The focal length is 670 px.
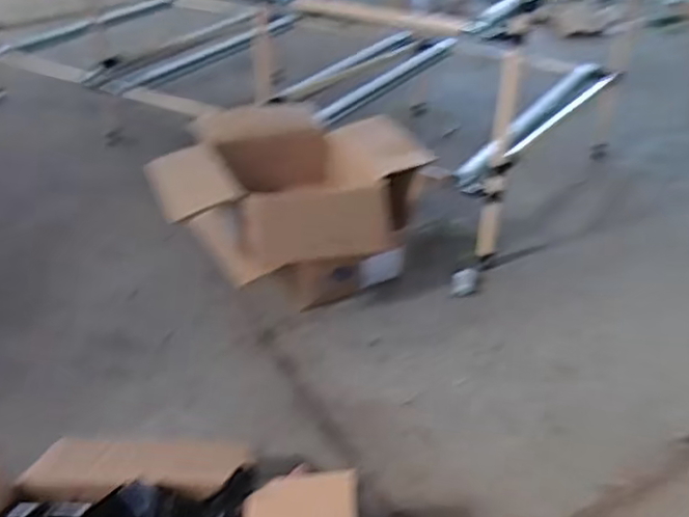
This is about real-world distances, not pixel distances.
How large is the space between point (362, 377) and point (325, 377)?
0.069 m

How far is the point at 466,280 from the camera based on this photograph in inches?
57.77

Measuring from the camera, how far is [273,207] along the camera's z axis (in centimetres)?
127.5

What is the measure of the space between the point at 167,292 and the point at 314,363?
41.1 centimetres

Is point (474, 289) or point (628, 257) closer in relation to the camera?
point (474, 289)

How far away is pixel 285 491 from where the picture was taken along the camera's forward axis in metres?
0.826

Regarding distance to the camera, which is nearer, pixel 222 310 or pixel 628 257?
pixel 222 310

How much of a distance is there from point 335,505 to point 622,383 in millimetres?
733

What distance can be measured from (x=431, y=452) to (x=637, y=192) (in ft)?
4.566

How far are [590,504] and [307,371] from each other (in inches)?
20.73

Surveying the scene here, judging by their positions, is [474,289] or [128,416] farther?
[474,289]

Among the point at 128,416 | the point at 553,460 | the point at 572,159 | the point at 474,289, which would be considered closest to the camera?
the point at 553,460

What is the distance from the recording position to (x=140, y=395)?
1189 millimetres

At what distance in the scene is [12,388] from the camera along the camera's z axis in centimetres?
118.1

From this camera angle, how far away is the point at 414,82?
87.67 inches

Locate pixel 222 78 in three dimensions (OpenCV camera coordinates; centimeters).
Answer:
(-43.1, -63.6, 235.7)

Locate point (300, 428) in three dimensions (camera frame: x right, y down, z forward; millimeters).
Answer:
(-75, 289, 1138)

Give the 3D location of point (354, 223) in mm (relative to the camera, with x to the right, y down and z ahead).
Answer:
(20, -71, 1360)

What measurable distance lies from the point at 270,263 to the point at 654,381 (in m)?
0.774

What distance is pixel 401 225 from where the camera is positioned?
1431mm

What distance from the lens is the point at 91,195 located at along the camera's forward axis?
1.652 m

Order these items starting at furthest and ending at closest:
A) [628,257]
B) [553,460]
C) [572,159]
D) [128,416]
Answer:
[572,159] > [628,257] > [128,416] > [553,460]

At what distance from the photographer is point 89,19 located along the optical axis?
2013 millimetres
